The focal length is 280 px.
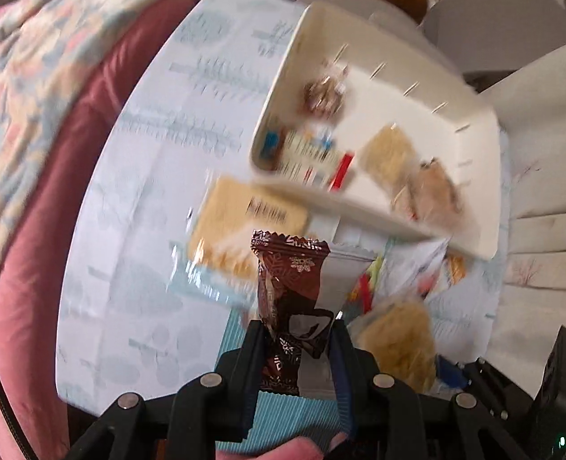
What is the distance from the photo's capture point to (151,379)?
0.864ft

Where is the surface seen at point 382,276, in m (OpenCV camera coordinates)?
(0.121, 0.055, 0.317)

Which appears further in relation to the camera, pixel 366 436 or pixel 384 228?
pixel 384 228

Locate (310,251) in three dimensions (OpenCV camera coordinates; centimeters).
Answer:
(0.9, 0.7, 8.9)

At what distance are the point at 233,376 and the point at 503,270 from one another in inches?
21.46

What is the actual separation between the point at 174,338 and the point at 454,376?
289mm

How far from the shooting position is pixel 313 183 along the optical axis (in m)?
0.306

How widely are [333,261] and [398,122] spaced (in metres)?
0.381

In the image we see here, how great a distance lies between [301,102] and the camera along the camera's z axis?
0.343 metres

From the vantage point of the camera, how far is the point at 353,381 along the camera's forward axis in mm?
72

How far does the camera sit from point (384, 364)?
0.179 metres

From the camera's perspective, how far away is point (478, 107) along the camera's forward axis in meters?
0.321

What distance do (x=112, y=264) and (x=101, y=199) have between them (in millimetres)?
77

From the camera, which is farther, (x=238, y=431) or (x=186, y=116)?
(x=186, y=116)

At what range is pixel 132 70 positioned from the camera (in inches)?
18.17

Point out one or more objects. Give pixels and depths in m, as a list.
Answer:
- pale cracker pack (245,220): 0.282 m
- light blue patterned cloth (137,225): 0.282 m
- white bin (487,148): 0.329 m

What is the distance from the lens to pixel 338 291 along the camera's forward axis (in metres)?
0.093

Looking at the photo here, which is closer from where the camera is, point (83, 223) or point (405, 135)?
point (83, 223)
